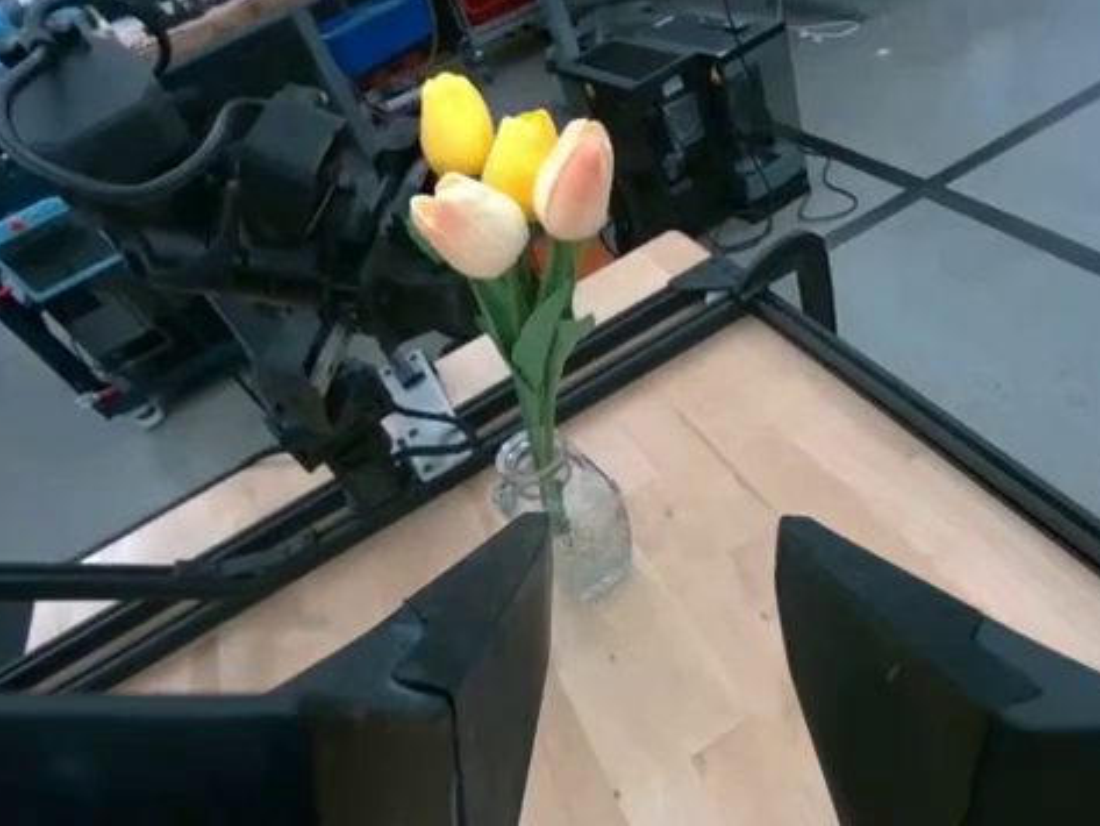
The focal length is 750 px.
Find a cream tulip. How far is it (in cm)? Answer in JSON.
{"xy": [468, 217], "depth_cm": 28.5}
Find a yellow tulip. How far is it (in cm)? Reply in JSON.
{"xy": [452, 108], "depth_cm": 32.0}
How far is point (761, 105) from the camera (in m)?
2.205
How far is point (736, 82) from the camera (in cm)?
209.6
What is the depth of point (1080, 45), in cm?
255.2
